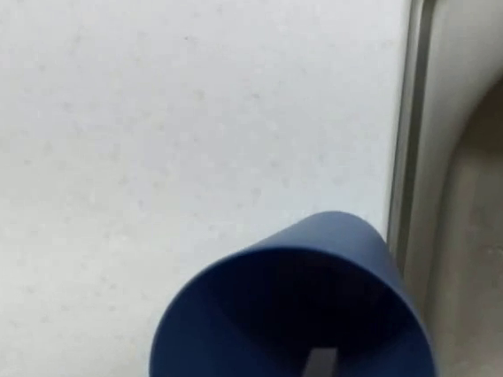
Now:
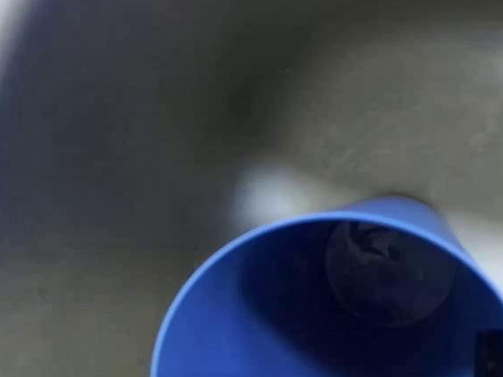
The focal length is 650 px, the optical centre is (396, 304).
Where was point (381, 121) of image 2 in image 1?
out of view
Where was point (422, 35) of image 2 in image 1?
out of view
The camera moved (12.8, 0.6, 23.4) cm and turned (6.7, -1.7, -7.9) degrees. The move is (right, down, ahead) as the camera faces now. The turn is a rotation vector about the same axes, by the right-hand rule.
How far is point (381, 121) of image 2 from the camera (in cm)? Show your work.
In image 1: out of view, so can't triangulate
Depth ≈ 27.7 cm
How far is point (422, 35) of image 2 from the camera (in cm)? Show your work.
In image 1: out of view, so can't triangulate
Depth ≈ 26.3 cm
